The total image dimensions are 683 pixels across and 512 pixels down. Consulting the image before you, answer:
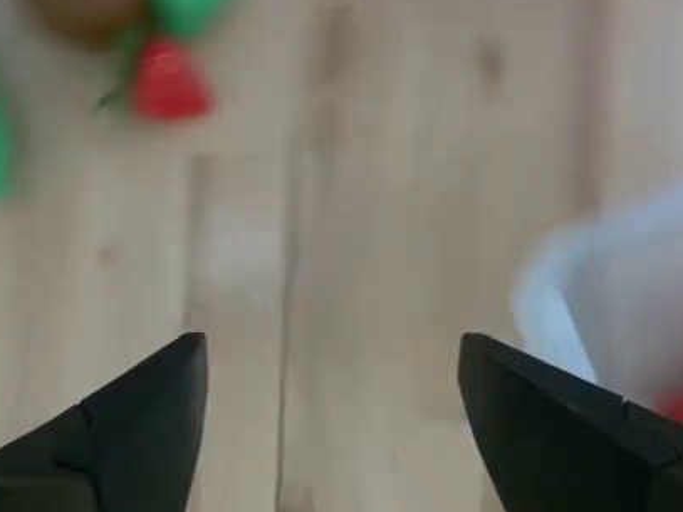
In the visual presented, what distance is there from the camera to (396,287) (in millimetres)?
232

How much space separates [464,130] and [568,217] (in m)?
0.06

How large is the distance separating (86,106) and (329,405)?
0.17 meters

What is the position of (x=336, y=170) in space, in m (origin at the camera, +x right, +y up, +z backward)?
(-0.003, 0.036, -0.232)

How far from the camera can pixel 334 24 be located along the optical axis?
0.765ft

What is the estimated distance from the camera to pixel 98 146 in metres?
0.23

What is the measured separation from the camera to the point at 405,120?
23.4cm

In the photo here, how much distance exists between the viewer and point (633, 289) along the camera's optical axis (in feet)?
0.78

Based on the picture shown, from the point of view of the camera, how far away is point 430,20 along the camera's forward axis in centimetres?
23.5

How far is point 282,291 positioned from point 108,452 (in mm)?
171

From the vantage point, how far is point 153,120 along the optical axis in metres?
0.23

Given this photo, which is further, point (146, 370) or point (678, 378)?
point (678, 378)

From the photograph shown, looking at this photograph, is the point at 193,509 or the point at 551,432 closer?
the point at 551,432

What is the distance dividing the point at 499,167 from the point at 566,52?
0.182ft

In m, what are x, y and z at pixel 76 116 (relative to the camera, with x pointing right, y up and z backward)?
(-0.115, 0.060, -0.228)

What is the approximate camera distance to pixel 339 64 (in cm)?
23.3

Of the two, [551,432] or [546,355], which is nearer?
[551,432]

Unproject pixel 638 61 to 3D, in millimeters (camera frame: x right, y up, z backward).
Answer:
(123, 81, -238)

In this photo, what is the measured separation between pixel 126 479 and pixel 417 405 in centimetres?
18.1

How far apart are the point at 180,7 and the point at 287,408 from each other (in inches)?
6.61

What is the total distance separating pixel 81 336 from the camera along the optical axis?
22.6 centimetres
